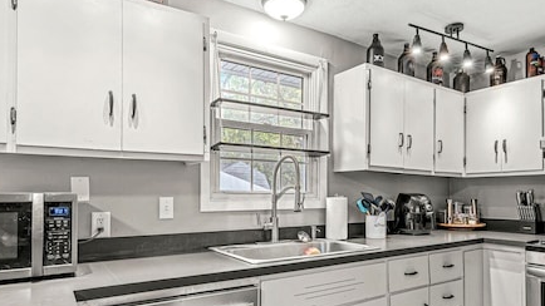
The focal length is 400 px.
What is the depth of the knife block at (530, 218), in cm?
315.8
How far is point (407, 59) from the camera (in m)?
3.091
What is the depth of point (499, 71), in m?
3.267
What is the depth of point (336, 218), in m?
2.711
